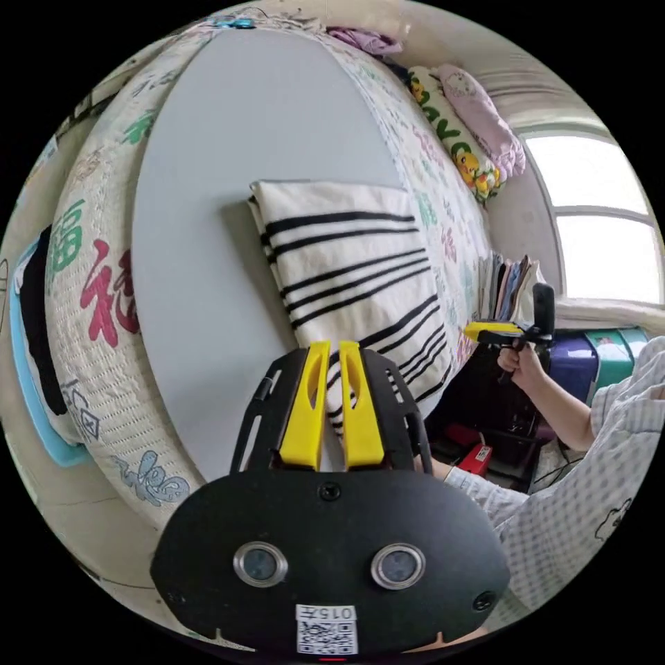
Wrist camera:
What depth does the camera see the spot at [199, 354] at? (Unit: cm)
I'd say 13.0cm.
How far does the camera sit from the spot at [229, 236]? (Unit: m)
It's about 0.140m away.
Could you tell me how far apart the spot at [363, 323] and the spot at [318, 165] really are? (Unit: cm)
Looks like 21.7cm.
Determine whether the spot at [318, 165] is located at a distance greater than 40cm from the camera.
no
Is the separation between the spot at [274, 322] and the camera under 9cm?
no
